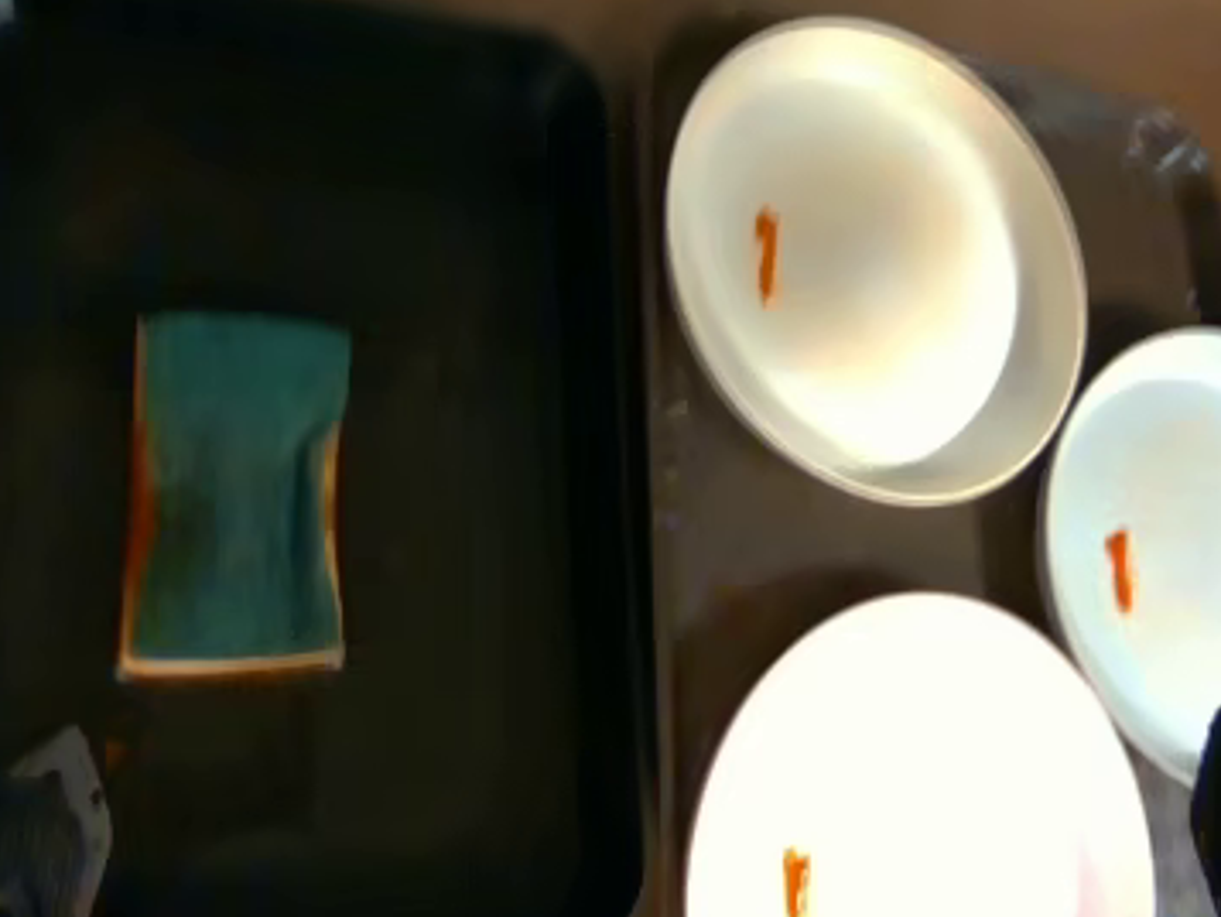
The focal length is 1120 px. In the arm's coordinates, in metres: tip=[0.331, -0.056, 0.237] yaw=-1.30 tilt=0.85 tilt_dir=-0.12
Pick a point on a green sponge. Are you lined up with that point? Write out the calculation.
Green sponge: pixel (230, 590)
Going straight down, the gripper lands at: (300, 742)
Error right in the image ≈ -0.025 m
Error up in the image ≈ 0.037 m
Image right, in the arm's axes = (cos(yaw), sin(yaw)) = (cos(-1.30), sin(-1.30)) = (0.267, -0.964)
Image up, in the arm's axes = (-sin(yaw), cos(yaw)) = (0.964, 0.267)
Move = error right × image right + error up × image up = -0.025 × (0.267, -0.964) + 0.037 × (0.964, 0.267) = (0.029, 0.034) m
Target = tip + move = (0.331, -0.056) + (0.029, 0.034) = (0.360, -0.022) m
Distance to move = √(0.029² + 0.034²) = 0.045 m
Lined up (within 0.02 m)? 0.045 ≥ 0.02, so no
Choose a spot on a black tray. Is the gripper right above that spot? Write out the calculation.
Black tray: pixel (200, 141)
Going straight down, the gripper lands at: (300, 742)
Error right in the image ≈ -0.049 m
Error up in the image ≈ 0.174 m
Image right, in the arm's axes = (cos(yaw), sin(yaw)) = (cos(-1.30), sin(-1.30)) = (0.267, -0.964)
Image up, in the arm's axes = (-sin(yaw), cos(yaw)) = (0.964, 0.267)
Move = error right × image right + error up × image up = -0.049 × (0.267, -0.964) + 0.174 × (0.964, 0.267) = (0.155, 0.094) m
Target = tip + move = (0.331, -0.056) + (0.155, 0.094) = (0.486, 0.038) m
Distance to move = √(0.155² + 0.094²) = 0.181 m
Lined up (within 0.02 m)? 0.181 ≥ 0.02, so no
